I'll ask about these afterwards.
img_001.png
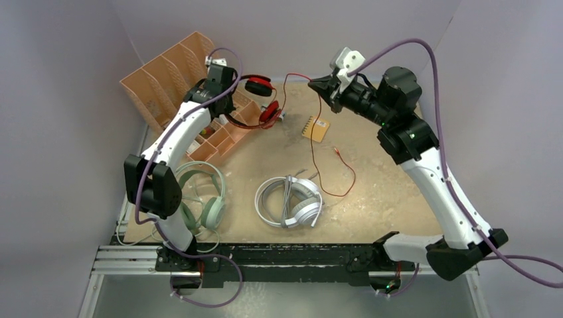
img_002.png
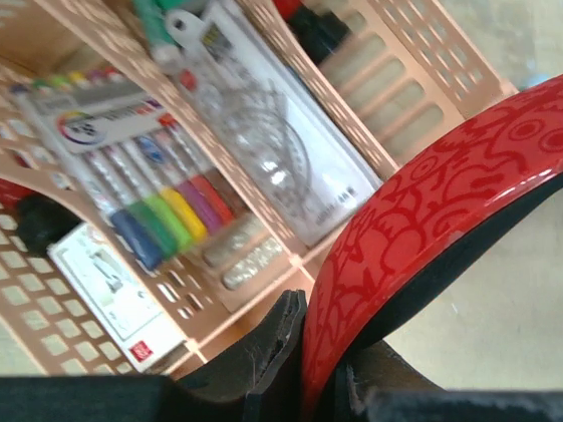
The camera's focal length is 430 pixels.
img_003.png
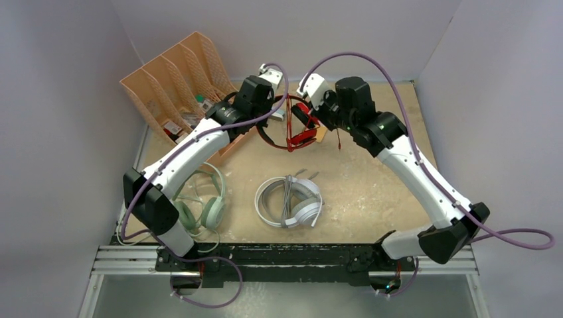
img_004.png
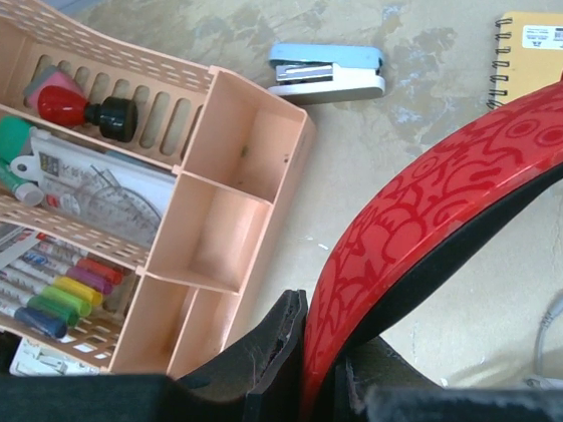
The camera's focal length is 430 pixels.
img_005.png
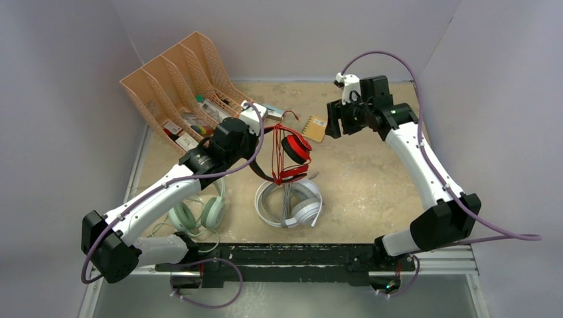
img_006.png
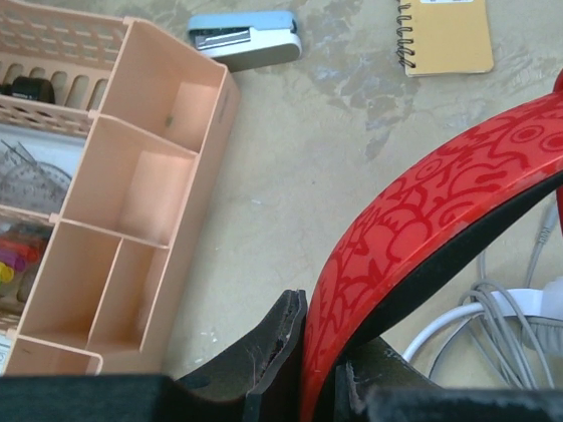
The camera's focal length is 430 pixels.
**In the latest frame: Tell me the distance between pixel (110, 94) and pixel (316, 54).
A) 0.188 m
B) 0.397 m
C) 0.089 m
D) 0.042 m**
A)

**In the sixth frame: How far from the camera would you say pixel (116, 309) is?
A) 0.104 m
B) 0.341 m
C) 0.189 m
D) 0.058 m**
B)

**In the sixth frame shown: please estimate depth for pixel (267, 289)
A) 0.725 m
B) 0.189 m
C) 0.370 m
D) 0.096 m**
C)

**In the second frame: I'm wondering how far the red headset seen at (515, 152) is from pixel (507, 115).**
0.011 m

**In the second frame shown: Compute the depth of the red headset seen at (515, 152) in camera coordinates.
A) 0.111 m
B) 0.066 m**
B)

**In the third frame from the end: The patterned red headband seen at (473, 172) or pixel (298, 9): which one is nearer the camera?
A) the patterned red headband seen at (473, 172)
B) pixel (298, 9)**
A)

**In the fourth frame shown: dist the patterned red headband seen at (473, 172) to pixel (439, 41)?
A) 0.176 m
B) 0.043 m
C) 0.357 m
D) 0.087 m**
C)

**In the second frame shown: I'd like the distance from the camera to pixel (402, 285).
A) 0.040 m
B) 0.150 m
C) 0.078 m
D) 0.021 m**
C)

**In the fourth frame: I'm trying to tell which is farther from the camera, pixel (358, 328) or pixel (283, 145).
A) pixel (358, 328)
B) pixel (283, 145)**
B)

